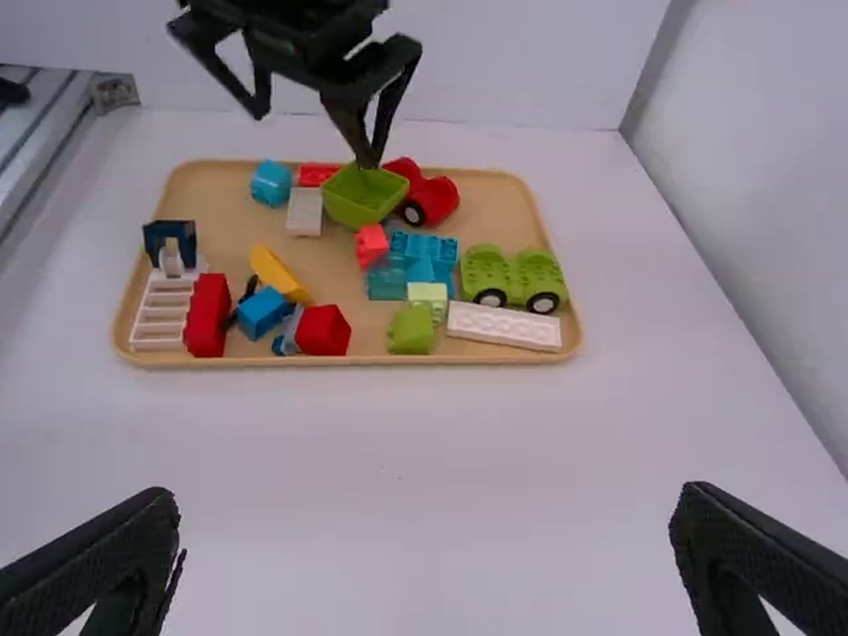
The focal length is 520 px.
Q: Hey, can you tell me whether the long white block at pixel (502, 327) is to the left of the gripper? Return a boolean.
A: False
Q: If the fingertips moved straight toward the wooden tray at pixel (463, 357) and could travel 700 mm, would they reach it? Return a boolean.
A: True
